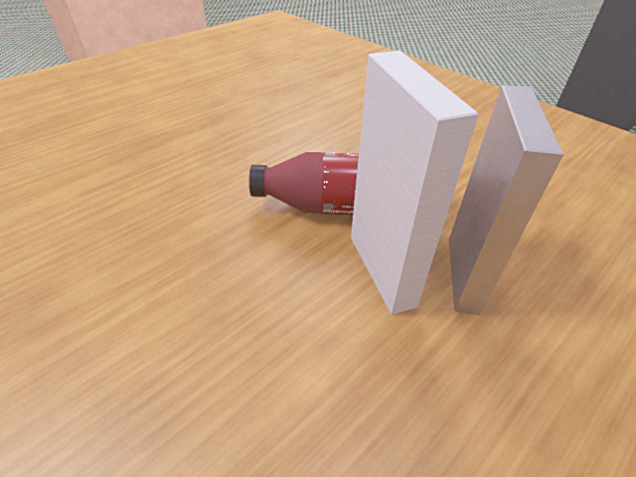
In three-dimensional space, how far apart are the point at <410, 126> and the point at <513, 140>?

2.3 in

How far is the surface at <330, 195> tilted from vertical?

16°

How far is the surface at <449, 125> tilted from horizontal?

90°

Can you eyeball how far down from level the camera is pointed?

45°

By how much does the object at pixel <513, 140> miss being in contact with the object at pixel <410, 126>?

1.1 in

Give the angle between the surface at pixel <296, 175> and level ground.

45°

